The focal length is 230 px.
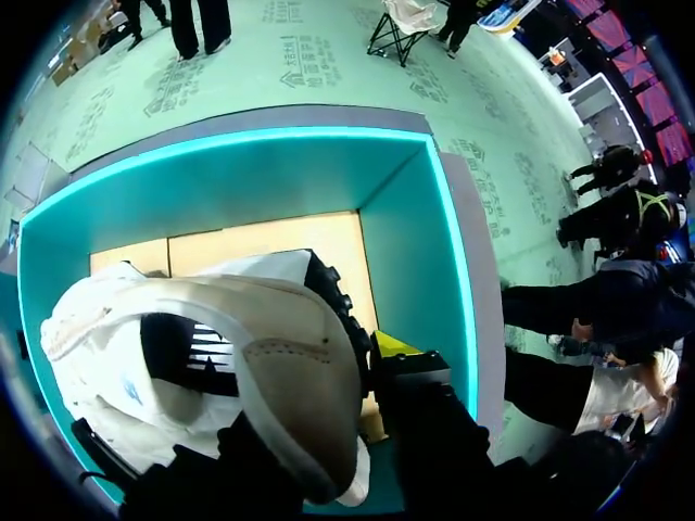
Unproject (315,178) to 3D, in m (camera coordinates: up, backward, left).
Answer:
(0.048, -0.150, 0.025)

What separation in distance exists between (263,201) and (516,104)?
3.497 meters

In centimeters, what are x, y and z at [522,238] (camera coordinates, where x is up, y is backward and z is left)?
(9.3, -146.7, -135.3)

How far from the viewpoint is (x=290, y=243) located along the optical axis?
0.729ft

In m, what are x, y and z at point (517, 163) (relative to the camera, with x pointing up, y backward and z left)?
(0.814, -1.646, -1.549)

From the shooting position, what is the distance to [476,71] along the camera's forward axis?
1888 mm

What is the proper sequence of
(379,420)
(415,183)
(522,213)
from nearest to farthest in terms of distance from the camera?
1. (415,183)
2. (379,420)
3. (522,213)

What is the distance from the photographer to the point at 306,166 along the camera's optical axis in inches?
5.12

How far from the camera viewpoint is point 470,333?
4.37 inches

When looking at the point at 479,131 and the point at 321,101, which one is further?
the point at 479,131

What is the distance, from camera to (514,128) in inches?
70.72

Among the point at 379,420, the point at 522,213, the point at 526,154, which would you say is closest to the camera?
the point at 379,420

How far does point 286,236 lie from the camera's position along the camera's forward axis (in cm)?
22.2

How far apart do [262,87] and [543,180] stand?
108.09 inches

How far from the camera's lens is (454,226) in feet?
0.390

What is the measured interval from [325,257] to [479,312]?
0.235 meters

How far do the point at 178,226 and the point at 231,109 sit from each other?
4.185ft

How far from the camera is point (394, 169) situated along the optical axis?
156mm

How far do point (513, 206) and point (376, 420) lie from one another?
6.113 ft

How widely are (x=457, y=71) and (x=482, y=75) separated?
59.8 centimetres

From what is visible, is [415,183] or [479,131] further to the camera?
[479,131]

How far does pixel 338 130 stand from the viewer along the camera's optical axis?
106 millimetres

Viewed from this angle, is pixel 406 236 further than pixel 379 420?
No
